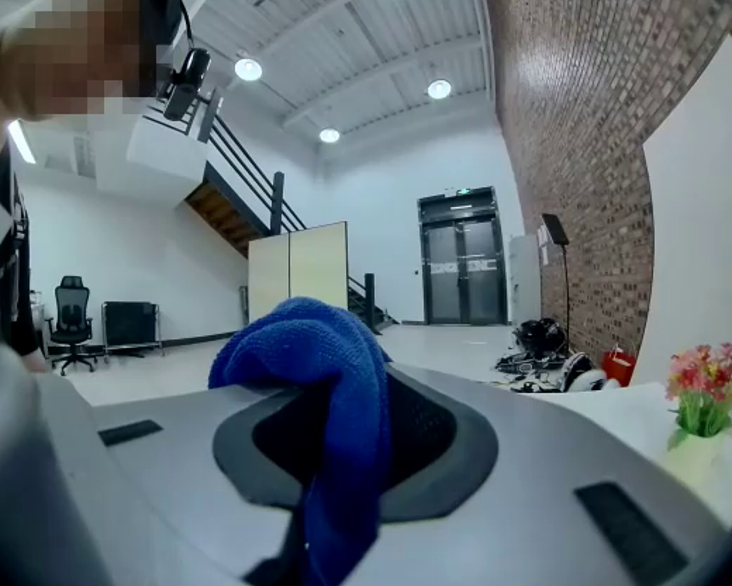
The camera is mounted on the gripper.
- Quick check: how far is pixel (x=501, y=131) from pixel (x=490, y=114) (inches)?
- about 25.1 inches
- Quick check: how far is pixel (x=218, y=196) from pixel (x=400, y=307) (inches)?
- about 194.2 inches
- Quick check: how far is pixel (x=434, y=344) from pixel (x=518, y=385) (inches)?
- about 77.7 inches
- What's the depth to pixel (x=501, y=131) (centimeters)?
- about 404.9 centimeters
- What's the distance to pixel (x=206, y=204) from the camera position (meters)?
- about 3.284 meters
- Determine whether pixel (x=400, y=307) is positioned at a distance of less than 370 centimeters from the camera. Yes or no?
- no
